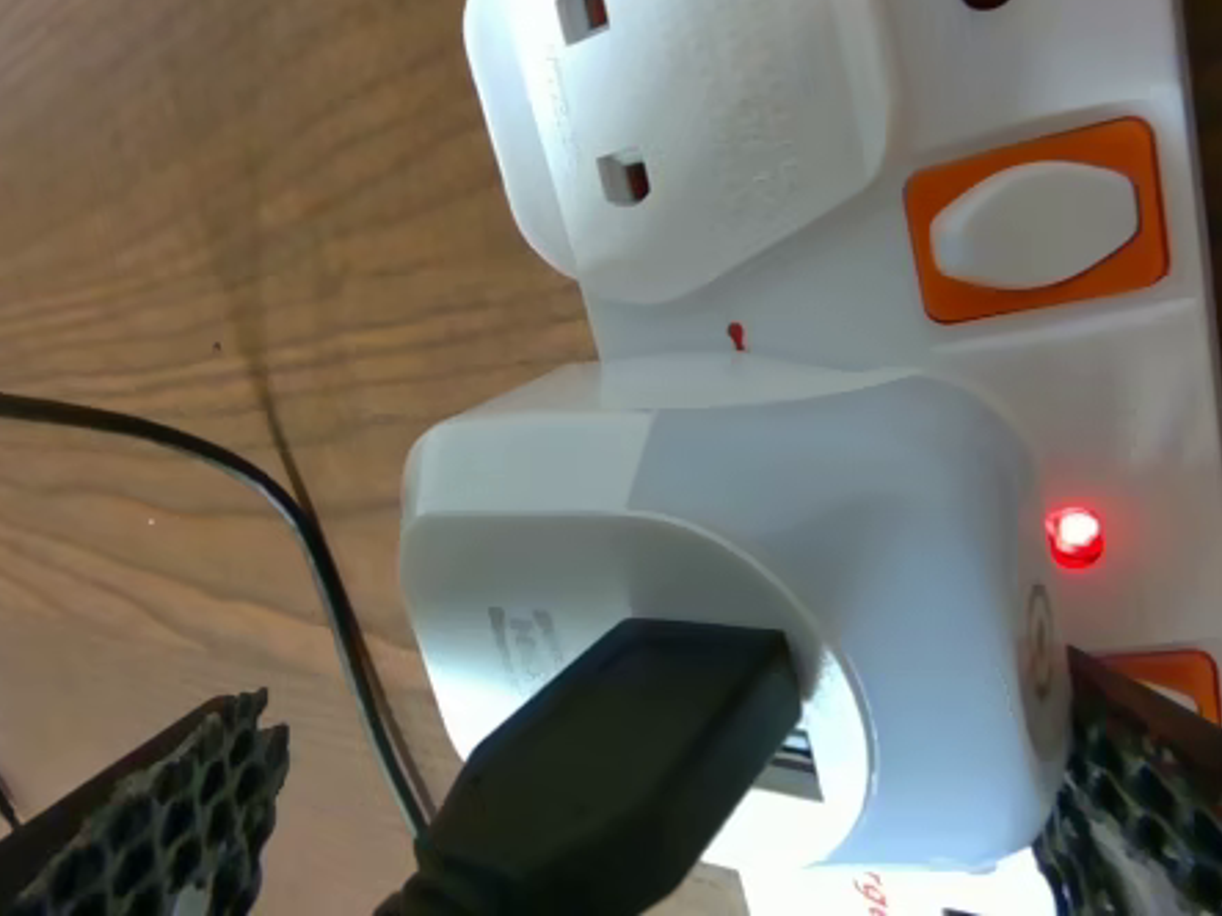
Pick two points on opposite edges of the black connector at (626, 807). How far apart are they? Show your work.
True size ≈ 1.7 cm
Edges: (507, 720), (696, 859)
Size in the image = √((696 − 507)² + (859 − 720)²) = 235 px
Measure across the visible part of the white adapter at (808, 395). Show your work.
True size ≈ 7.2 cm
Edges: (508, 395), (1217, 395)
Size in the image = 1217 − 508 = 709 px
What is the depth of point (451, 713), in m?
0.10
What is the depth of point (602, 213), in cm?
10.5
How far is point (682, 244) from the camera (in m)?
0.10
